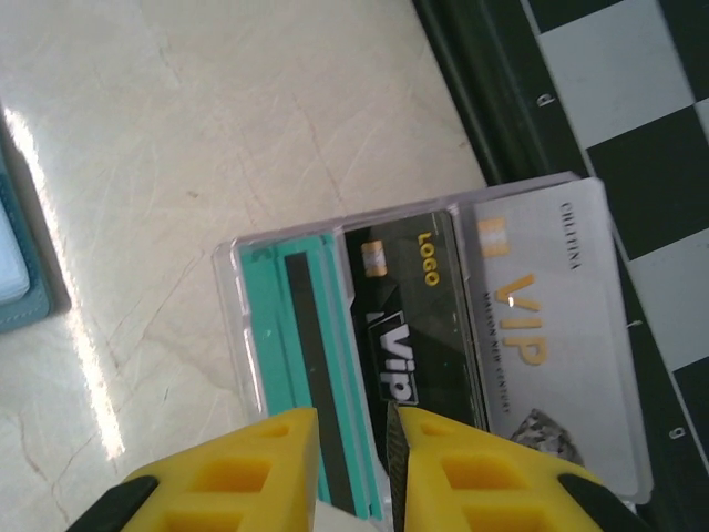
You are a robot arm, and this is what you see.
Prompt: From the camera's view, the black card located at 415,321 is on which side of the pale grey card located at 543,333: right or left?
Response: Left

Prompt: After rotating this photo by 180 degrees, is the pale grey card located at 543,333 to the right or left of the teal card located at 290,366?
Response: Left

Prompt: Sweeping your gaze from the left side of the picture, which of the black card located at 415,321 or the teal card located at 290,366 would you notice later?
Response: The black card

